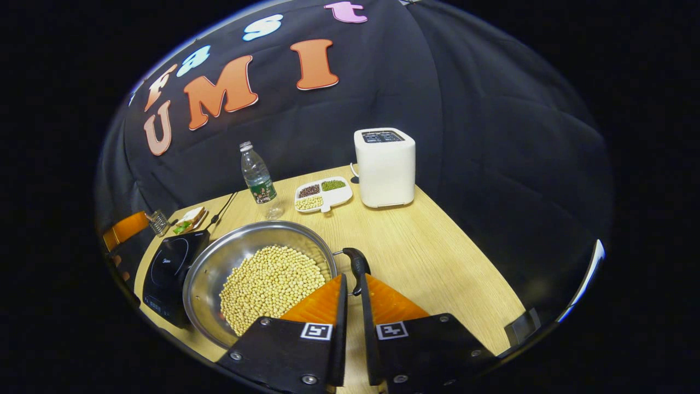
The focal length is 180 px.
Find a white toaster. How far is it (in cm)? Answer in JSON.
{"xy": [385, 148], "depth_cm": 31.7}
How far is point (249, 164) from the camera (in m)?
0.35
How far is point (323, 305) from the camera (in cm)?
8.9
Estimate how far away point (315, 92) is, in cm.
57.1
